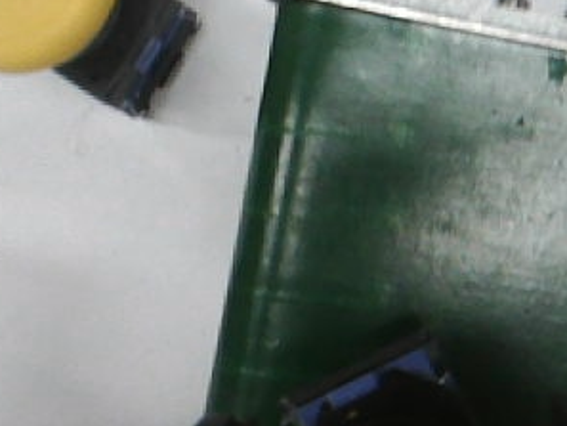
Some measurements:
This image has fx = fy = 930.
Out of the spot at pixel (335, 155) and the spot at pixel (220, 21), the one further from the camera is the spot at pixel (220, 21).
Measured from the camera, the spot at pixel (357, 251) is 18 cm away.
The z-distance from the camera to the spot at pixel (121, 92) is 22 cm.
